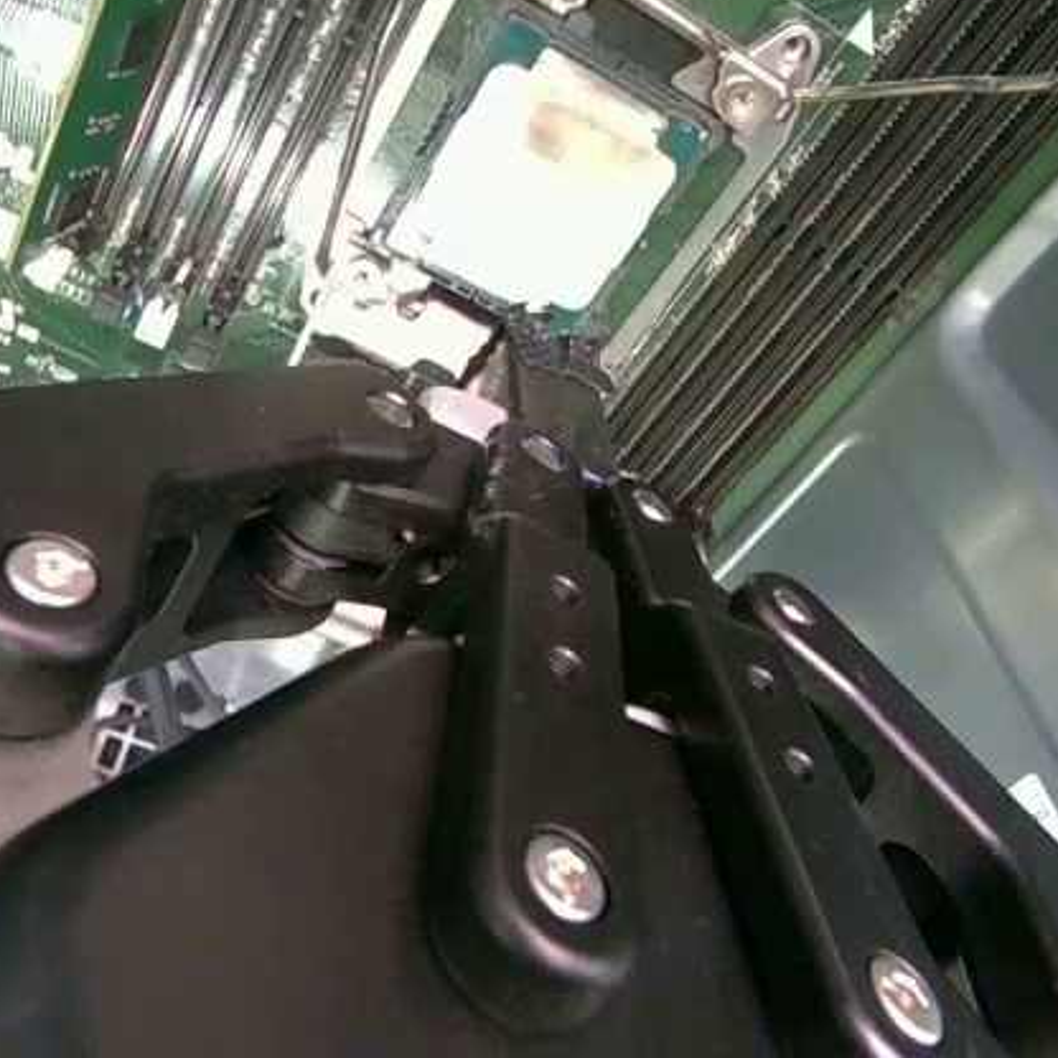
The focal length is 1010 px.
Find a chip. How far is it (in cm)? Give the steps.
Location: (542, 184)
Edge pixels: (481, 286), (606, 85)
Span in pixels = sqrt((606 - 481)**2 + (286 - 85)**2) = 237 px
Real span ~ 4.7 cm
Distance from the camera = focal length * real span / span in pixels = 1010 * 4.7 / 237 = 20.0 cm
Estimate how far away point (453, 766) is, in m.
0.07
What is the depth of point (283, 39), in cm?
19.1
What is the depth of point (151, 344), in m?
0.23
